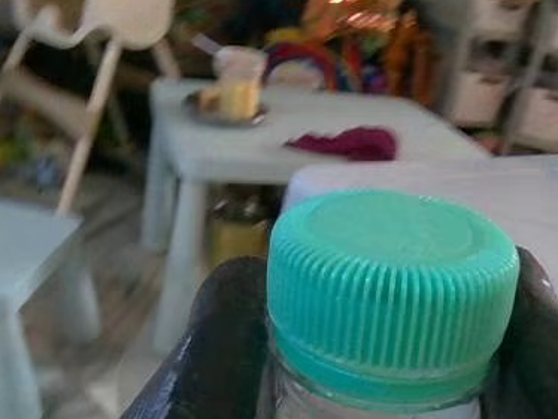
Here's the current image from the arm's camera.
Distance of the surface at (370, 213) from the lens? 8.0cm
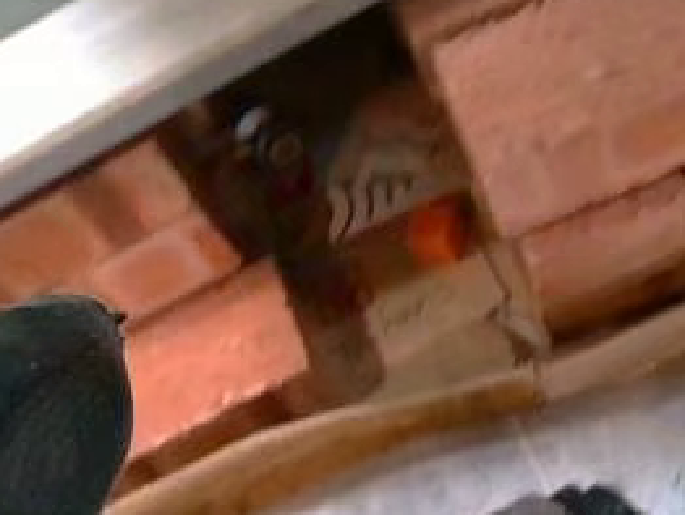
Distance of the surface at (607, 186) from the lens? 52.6cm
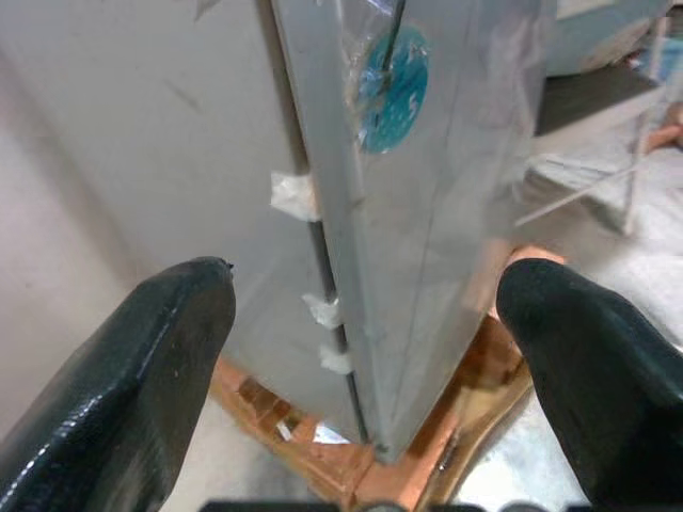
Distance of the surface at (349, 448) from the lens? 64.3cm
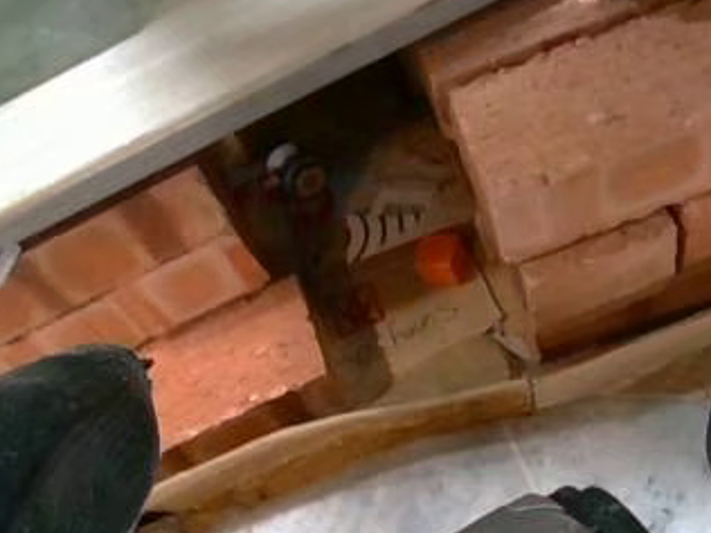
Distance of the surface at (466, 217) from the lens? 70.2cm
